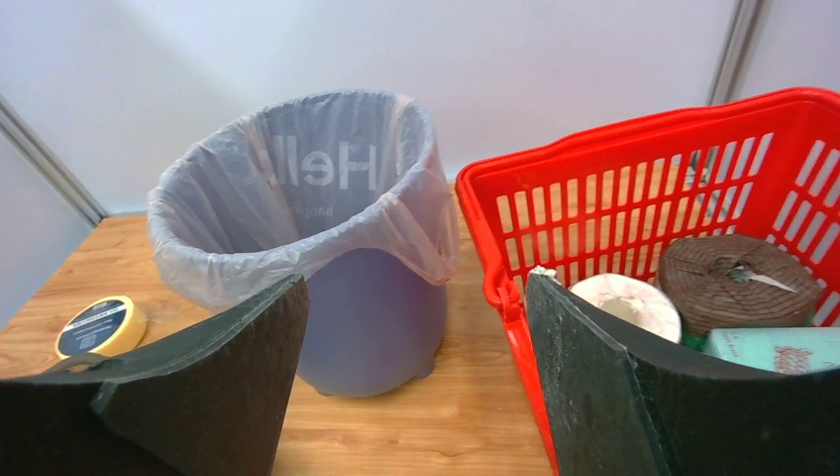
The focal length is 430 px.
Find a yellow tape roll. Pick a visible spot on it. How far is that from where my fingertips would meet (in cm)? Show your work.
Where the fingertips would meet: pixel (414, 285), depth ~ 14.9 cm
Yellow tape roll: pixel (103, 331), depth ~ 58.6 cm
Ahead = object depth - fingertip depth = 58.6 - 14.9 = 43.7 cm
Right of the fingertips ~ -43.4 cm
Down from the fingertips ~ 11.7 cm
Distance = sqrt(ahead**2 + right**2 + down**2) = sqrt(43.7**2 + (-43.4)**2 + 11.7**2) = 62.7 cm
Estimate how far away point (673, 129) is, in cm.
35.3
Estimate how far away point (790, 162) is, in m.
0.371
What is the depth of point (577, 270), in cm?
44.1
